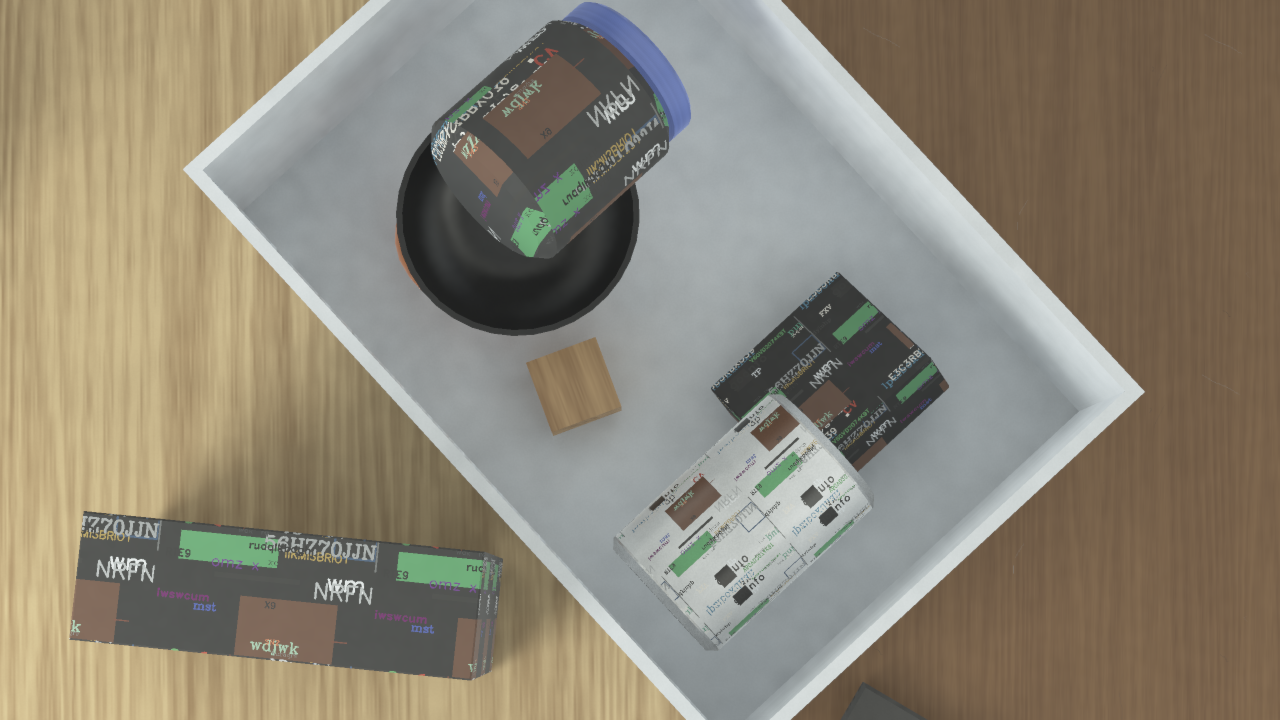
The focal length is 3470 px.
Question: Is the can @ (744, 521) at less than 0.7 m from the camera? Reply YES or NO.
Answer: NO

Question: What is the depth value of the cube @ (574, 386)? A rough figure will do.
Answer: Roughly 1.7 m

Question: Give me the depth of the spot at pixel (212, 509). A rough figure will do.
Answer: Roughly 1.8 m

Question: What's the distance to the box @ (838, 372) from the camera position? A rough figure will do.
Answer: Roughly 1.7 m

